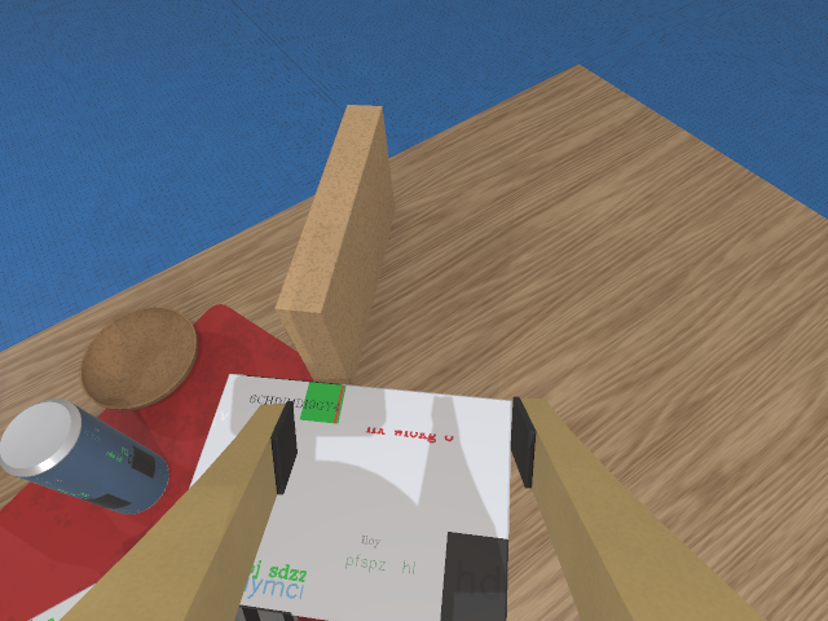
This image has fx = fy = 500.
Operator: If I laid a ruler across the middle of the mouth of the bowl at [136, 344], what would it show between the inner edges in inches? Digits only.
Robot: 4.2
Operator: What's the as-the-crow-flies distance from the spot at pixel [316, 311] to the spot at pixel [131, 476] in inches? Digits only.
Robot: 7.8
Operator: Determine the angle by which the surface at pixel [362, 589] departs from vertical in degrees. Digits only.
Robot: 90
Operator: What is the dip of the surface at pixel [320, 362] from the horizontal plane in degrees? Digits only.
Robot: 90
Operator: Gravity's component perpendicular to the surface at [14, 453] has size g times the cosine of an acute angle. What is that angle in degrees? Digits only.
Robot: 0
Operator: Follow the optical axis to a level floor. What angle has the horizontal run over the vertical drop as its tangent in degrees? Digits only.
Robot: 33
